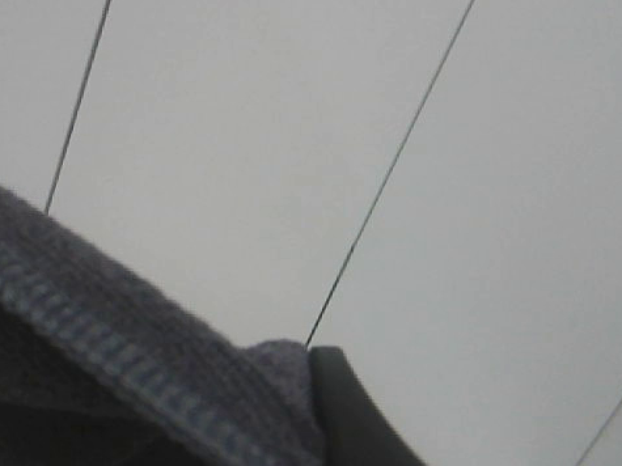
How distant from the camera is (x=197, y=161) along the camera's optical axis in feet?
2.639

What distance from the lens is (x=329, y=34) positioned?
732 millimetres

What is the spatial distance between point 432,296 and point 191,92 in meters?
0.384

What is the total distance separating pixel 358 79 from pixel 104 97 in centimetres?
31.1

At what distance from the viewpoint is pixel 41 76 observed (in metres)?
0.799

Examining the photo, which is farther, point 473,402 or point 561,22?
point 473,402

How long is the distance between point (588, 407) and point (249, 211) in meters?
0.489

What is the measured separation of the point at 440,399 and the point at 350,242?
24.4 cm

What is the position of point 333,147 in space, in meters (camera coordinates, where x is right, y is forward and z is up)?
(0.026, 0.771, 0.101)

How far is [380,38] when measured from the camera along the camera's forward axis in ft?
2.379

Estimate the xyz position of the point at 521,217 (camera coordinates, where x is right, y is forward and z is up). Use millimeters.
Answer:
(244, 764, 18)

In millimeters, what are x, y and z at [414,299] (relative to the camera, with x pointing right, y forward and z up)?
(129, 819, -82)

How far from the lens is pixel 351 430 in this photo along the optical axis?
0.088 m

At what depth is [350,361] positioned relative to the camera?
865 mm

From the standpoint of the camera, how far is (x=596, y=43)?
69.6cm

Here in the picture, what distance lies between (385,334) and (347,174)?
216 mm

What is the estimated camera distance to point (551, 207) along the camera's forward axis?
755 mm

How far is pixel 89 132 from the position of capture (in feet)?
2.674

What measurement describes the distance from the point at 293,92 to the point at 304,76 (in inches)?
0.86
